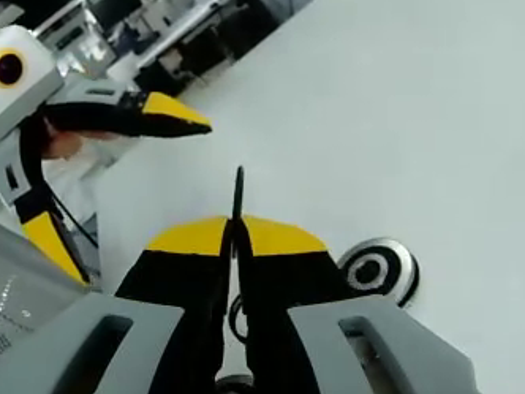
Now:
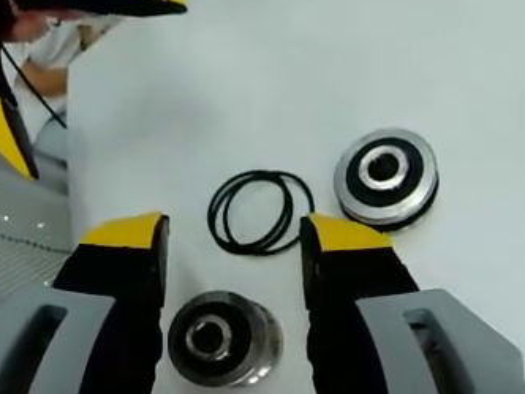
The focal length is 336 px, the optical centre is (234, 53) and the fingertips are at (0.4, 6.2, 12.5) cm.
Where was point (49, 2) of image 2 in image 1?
[84, 124]
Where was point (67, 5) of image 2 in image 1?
[101, 128]
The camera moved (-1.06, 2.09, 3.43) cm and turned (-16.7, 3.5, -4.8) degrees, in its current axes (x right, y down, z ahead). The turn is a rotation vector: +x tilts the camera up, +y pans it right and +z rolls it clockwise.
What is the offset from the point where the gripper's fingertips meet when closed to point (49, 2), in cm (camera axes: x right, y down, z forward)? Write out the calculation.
Match in image 1: (84, 124)
Lens distortion: too large to triangulate
Depth by eye ~ 21.1 cm
Right of the camera ~ -13.1 cm
Down from the camera ~ -3.6 cm
Offset = (right, down, depth) - fingertips = (-13.1, -3.6, 21.1) - (0.4, 6.2, 12.5) = (-13.5, -9.8, 8.6) cm
Would the fingertips close on that exact spot? no
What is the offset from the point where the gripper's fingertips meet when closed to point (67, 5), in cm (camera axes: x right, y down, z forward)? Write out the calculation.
Match in image 1: (101, 128)
Lens distortion: too large to triangulate
Depth by eye ~ 20.9 cm
Right of the camera ~ -11.5 cm
Down from the camera ~ -3.3 cm
Offset = (right, down, depth) - fingertips = (-11.5, -3.3, 20.9) - (0.4, 6.2, 12.5) = (-11.9, -9.5, 8.4) cm
Would the fingertips close on that exact spot? no
